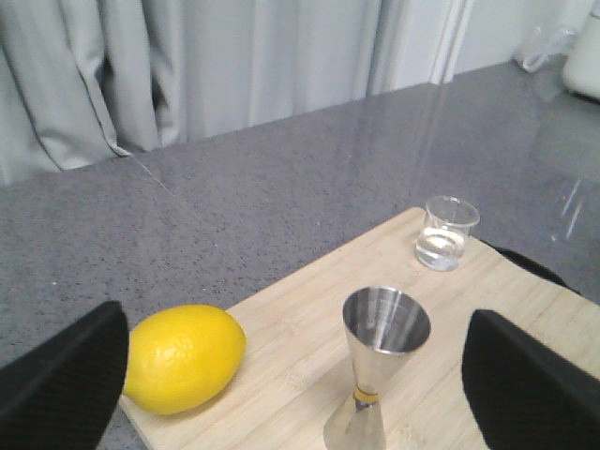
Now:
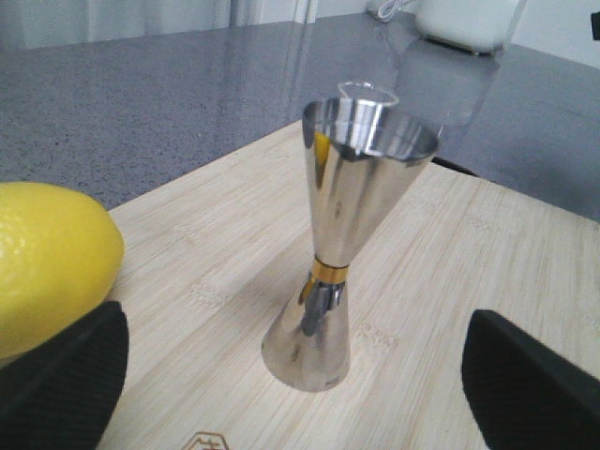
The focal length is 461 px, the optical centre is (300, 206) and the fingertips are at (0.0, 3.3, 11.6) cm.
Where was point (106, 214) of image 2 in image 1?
[236, 323]
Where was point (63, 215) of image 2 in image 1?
[208, 333]
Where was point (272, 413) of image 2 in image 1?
out of view
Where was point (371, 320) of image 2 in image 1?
[410, 419]
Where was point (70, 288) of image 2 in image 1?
[211, 375]
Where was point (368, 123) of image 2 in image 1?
[386, 320]
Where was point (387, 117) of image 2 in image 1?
[399, 313]
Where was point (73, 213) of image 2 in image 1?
[217, 331]
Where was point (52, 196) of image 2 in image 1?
[203, 319]
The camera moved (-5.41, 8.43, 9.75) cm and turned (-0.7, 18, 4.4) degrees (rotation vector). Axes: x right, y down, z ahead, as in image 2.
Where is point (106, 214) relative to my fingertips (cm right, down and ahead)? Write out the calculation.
Same point in image 1: (236, 323)
Lens distortion: small
Without the rotation = (236, 323) rotated by (0.7, -18, -4.4) degrees = (87, 339)
Parallax in y = 339 - 214 = 125 px
Pixels from centre = 339 - 206 = 133 px
Depth = (focal length · move down - pixels from centre · move ahead) / parallax = (461 · 8.43 - 133 · 9.75) / 125 = (3886.23 - 1296.75) / 125 = 2589.48 / 125 = 20.7 cm
Right of the camera = (x - centre x) · depth / focal length = (106 - 300) · 20.7 / 461 = -8.7 cm
Down from the camera = (y - centre y) · depth / focal length = (214 - 206) · 20.7 / 461 = 0.4 cm
Offset = (right, down, depth) - fingertips = (-8.7, 0.4, 20.7) - (0.0, 3.3, 11.6) = (-8.7, -2.9, 9.1) cm
Between the fingers? no
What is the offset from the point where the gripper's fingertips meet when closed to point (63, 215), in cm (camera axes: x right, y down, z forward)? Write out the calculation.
Same point in image 1: (208, 333)
Lens distortion: small
Without the rotation = (208, 333) rotated by (0.7, -18, -4.4) degrees = (54, 355)
Parallax in y = 355 - 215 = 140 px
Pixels from centre = 355 - 206 = 149 px
Depth = (focal length · move down - pixels from centre · move ahead) / parallax = (461 · 8.43 - 149 · 9.75) / 140 = (3886.23 - 1452.75) / 140 = 2433.48 / 140 = 17.4 cm
Right of the camera = (x - centre x) · depth / focal length = (63 - 300) · 17.4 / 461 = -8.9 cm
Down from the camera = (y - centre y) · depth / focal length = (215 - 206) · 17.4 / 461 = 0.3 cm
Offset = (right, down, depth) - fingertips = (-8.9, 0.3, 17.4) - (0.0, 3.3, 11.6) = (-8.9, -3.0, 5.8) cm
Between the fingers? no
